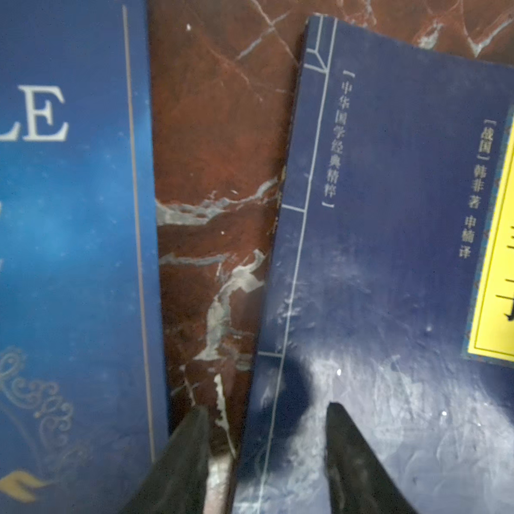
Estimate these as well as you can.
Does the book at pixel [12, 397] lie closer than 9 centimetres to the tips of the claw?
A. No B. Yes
B.

